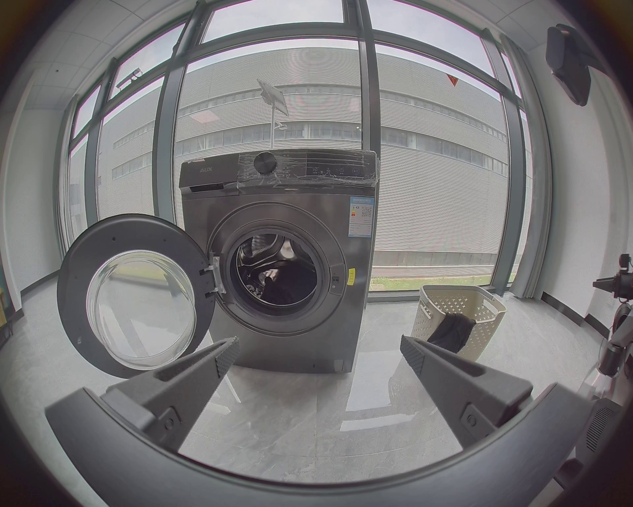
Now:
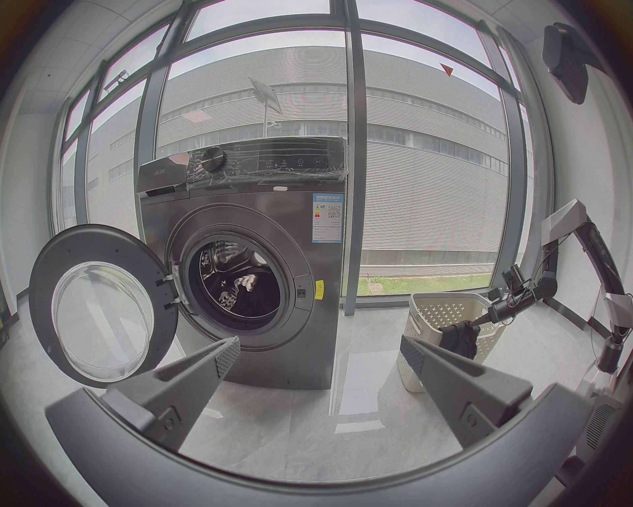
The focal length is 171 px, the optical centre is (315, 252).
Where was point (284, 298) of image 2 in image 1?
[320, 284]
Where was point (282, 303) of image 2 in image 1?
[318, 288]
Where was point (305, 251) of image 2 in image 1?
[341, 243]
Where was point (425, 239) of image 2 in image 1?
[431, 238]
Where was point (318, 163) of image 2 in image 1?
[355, 172]
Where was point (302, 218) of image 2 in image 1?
[341, 216]
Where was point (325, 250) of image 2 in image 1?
[357, 243]
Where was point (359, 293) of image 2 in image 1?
[370, 289]
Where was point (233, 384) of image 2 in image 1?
[258, 370]
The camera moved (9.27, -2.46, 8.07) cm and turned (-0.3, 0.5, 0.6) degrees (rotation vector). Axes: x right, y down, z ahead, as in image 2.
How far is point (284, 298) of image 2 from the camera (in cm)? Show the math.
Match in image 1: (320, 284)
Lens distortion: small
Corrected for the turn = (320, 284) rotated by (0.3, -0.5, -0.6) degrees = (319, 283)
Shift in x = 319 − 284 = 35 px
Pixels from centre = 319 − 315 = 4 px
Depth = (focal length × move right − pixels from centre × move ahead) ÷ shift = (171 × 9.27 − 4 × 8.07) ÷ 35 = (1585.17 − 32.28) ÷ 35 = 1552.89 ÷ 35 = 44.4 cm
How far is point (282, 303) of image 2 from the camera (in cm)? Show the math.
Match in image 1: (318, 288)
Lens distortion: small
Corrected for the turn = (318, 288) rotated by (0.3, -0.5, -0.6) degrees = (317, 287)
Shift in x = 317 − 282 = 35 px
Pixels from centre = 317 − 315 = 2 px
Depth = (focal length × move right − pixels from centre × move ahead) ÷ shift = (171 × 9.27 − 2 × 8.07) ÷ 35 = (1585.17 − 16.14) ÷ 35 = 1569.03 ÷ 35 = 44.8 cm
